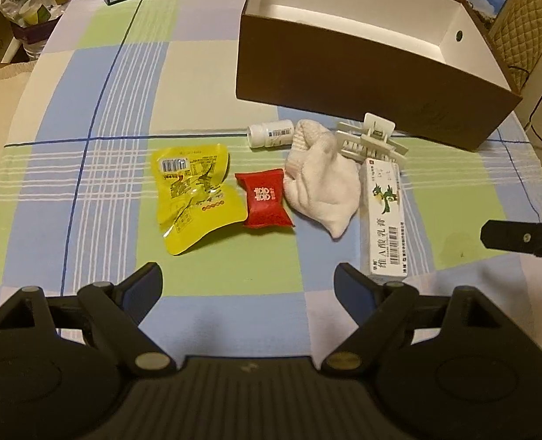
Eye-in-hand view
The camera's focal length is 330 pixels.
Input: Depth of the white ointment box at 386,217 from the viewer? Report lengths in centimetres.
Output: about 30.1 centimetres
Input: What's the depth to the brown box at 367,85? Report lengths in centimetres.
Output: about 32.3 centimetres
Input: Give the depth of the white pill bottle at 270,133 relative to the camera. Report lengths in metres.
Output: about 0.330 metres
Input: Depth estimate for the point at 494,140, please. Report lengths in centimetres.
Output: about 41.5 centimetres
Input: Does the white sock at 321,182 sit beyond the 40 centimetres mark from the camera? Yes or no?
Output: no
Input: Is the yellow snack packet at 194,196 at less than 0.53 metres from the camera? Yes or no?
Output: yes
